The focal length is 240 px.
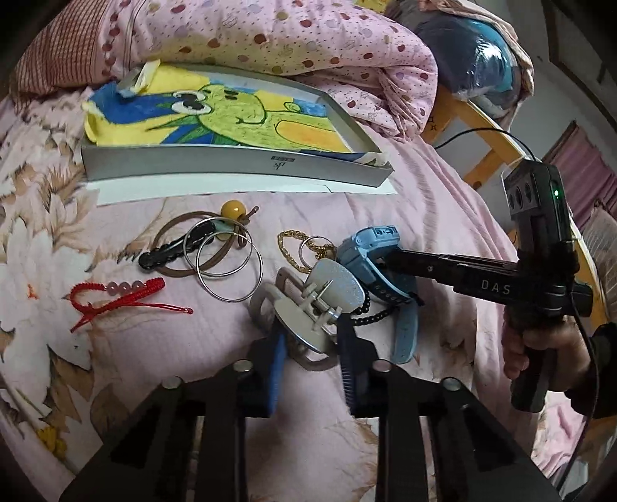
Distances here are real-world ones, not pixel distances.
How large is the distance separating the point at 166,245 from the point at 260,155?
11.2cm

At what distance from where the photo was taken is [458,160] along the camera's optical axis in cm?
50.3

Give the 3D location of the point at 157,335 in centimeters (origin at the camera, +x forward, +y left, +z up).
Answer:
(10.3, 8.1, -4.0)

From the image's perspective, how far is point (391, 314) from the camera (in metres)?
0.190

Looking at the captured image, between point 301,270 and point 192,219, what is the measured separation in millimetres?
89

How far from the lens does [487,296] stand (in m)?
0.112

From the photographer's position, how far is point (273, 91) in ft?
1.108

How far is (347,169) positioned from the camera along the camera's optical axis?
0.250 metres

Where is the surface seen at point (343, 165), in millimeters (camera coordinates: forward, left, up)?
(240, -37, 103)

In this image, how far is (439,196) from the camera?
365mm

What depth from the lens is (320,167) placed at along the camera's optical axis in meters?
0.233

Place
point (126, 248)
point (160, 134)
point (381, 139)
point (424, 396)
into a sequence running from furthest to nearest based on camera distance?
point (381, 139) > point (160, 134) > point (126, 248) > point (424, 396)

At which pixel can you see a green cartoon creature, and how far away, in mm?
(231,112), 259 mm

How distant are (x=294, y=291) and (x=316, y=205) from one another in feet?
0.389

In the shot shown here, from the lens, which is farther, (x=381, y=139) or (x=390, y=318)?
(x=381, y=139)

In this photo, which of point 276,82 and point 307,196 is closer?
point 307,196

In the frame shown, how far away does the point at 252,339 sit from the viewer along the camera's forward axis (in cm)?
12.9

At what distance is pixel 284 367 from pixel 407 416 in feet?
0.298
